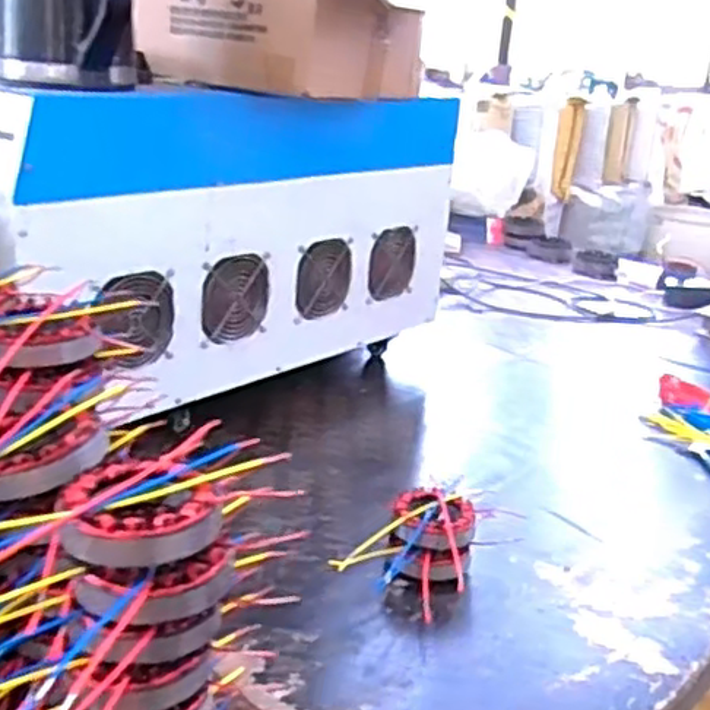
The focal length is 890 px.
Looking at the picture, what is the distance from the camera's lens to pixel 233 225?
3.560 ft

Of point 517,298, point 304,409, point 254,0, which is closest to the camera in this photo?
point 254,0

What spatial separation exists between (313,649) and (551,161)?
2297 mm

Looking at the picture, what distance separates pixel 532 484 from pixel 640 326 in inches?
27.31

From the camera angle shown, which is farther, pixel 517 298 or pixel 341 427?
pixel 517 298

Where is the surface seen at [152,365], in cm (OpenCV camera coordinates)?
(-23.6, 1.2, 104.2)

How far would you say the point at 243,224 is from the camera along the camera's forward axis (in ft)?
3.605

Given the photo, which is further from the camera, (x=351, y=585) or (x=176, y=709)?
(x=351, y=585)

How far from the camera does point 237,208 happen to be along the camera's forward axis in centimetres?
107.9

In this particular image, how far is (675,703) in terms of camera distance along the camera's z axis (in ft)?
2.472

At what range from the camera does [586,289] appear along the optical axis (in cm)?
193.0

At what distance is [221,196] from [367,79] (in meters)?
0.229

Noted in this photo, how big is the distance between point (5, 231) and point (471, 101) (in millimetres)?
1960

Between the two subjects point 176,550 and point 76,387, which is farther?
point 76,387

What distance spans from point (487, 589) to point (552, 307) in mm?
995

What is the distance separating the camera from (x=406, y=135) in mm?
1304

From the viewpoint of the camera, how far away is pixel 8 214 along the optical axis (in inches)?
34.24

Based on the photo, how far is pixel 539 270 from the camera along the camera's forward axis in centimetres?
204.1

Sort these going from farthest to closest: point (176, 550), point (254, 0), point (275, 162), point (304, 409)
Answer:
1. point (304, 409)
2. point (275, 162)
3. point (254, 0)
4. point (176, 550)

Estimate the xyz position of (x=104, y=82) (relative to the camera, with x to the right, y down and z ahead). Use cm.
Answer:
(-26.6, -29.0, 94.2)

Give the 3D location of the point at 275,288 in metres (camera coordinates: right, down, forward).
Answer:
(-0.105, -0.089, 1.180)

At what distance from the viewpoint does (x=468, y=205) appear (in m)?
2.366

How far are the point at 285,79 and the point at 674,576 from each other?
26.80 inches
